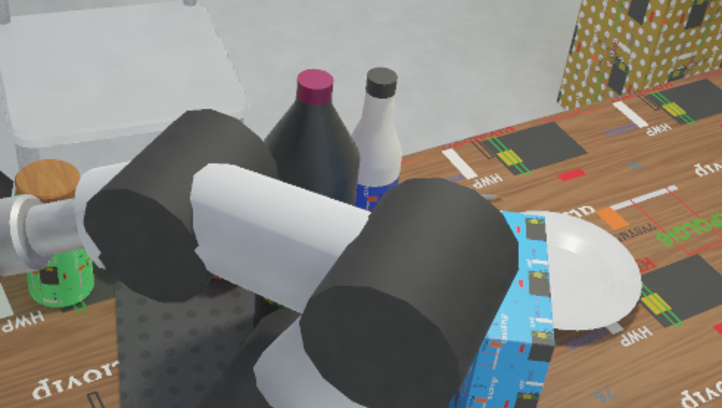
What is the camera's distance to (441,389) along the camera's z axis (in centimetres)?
61.3

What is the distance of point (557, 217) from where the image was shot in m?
1.226

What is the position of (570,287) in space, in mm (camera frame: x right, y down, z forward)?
(231, 92, 1159)

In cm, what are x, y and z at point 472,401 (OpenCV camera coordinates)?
(9.2, 16.3, 87.1)

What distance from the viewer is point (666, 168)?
134.9 centimetres

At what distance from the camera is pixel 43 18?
2182mm

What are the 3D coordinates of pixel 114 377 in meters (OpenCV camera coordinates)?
(-0.235, 0.166, 1.016)

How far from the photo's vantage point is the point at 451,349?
590 mm

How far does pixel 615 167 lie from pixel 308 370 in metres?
0.762

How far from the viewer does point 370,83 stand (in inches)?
40.39

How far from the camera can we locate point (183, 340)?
3.465 ft

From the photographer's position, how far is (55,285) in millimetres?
1050

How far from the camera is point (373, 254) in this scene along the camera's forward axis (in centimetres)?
61.6
